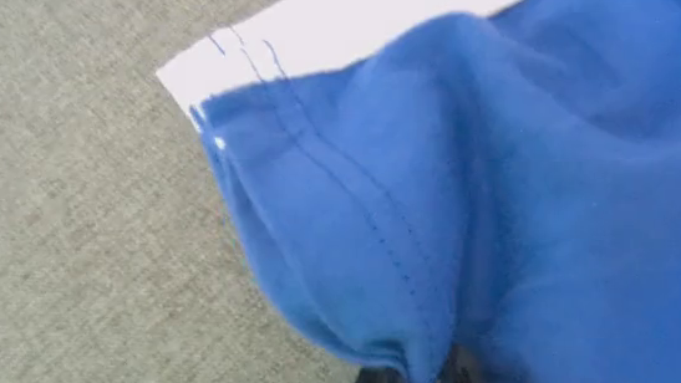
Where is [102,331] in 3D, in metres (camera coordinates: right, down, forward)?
(-0.057, 0.034, 0.156)

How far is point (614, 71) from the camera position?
135 millimetres

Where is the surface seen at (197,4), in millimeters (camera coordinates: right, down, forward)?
(-38, -51, 184)

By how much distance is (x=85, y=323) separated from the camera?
0.517ft

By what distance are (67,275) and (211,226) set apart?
38mm

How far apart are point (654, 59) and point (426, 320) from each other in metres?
0.086

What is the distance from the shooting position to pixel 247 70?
0.151 meters

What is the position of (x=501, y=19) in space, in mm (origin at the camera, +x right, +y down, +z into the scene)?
(38, -41, 147)

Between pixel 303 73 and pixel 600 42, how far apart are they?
6.8 cm

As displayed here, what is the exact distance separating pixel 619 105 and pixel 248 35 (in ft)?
0.292

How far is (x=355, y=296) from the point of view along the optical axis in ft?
0.333

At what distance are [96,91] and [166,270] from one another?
0.184 feet

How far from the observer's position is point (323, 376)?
0.140 m

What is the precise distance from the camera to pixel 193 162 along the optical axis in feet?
0.546

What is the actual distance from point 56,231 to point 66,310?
21 millimetres

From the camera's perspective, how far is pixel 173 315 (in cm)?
15.3

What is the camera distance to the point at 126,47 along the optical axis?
0.603ft

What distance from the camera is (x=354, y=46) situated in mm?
149
